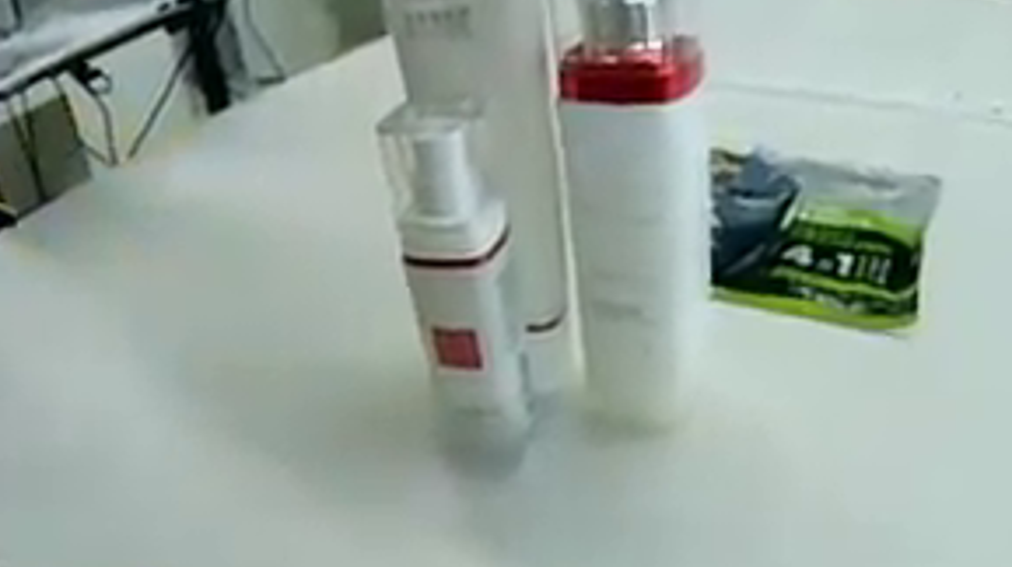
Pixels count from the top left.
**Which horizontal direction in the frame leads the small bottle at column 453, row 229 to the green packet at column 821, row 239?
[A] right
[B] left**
A

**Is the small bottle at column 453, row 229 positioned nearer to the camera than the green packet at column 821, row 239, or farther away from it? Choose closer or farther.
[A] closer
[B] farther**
A

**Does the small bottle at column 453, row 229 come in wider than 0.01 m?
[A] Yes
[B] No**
A

